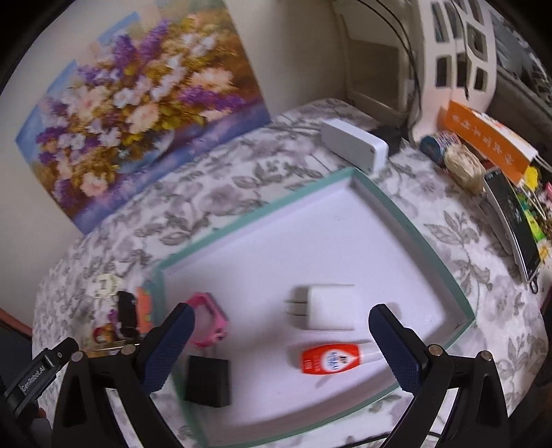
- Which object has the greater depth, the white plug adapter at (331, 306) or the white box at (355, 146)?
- The white box.
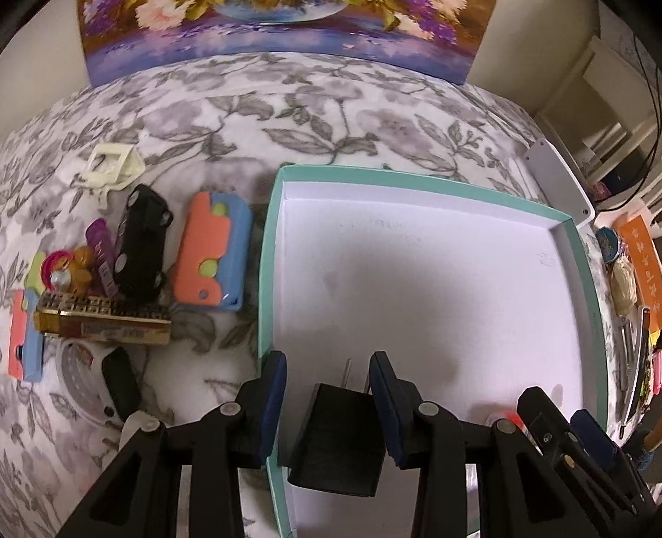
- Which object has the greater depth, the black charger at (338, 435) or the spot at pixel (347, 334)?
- The spot at pixel (347, 334).
